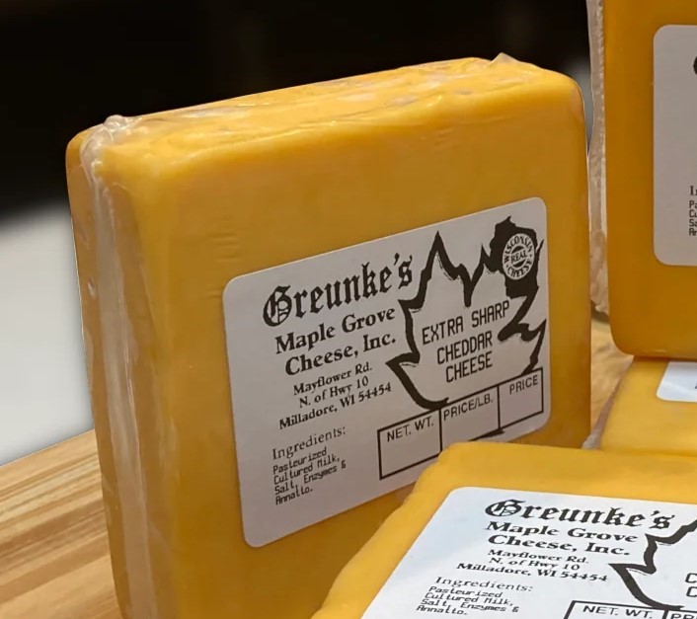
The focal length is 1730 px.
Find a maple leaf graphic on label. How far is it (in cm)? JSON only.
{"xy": [472, 320], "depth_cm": 38.9}
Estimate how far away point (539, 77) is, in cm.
38.9
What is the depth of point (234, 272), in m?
0.352
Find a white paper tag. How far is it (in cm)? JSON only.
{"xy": [384, 361], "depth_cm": 37.6}
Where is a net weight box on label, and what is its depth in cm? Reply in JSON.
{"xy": [460, 423], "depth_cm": 39.1}
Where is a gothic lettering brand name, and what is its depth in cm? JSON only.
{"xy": [337, 291], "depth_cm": 36.6}
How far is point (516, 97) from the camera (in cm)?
38.3
